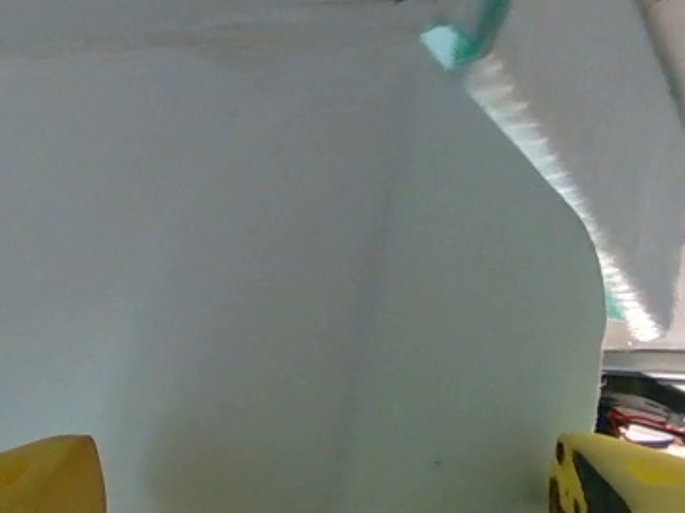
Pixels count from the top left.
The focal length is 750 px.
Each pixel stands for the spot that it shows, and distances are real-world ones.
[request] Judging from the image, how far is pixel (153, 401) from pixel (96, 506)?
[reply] Approximately 1.4 cm.
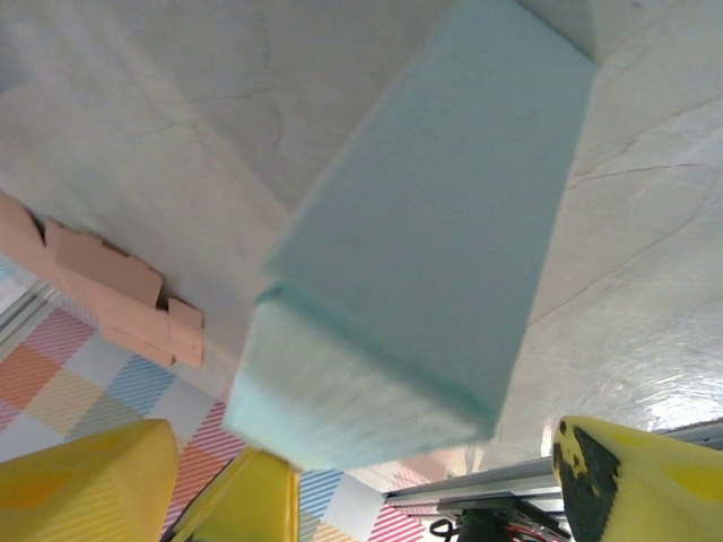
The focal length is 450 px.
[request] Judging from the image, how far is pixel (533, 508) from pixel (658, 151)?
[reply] Approximately 40.7 cm.
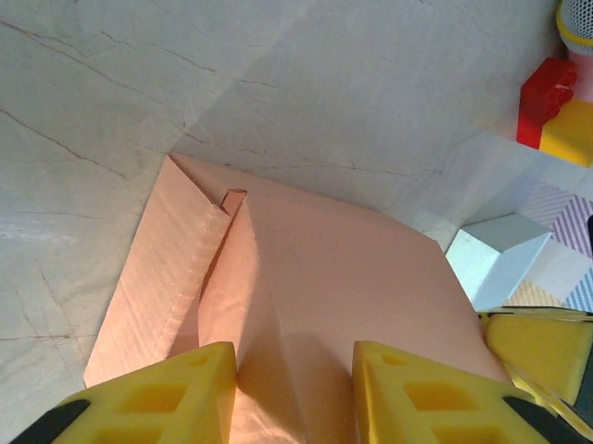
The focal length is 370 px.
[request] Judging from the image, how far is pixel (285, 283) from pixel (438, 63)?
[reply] Approximately 15.8 cm.
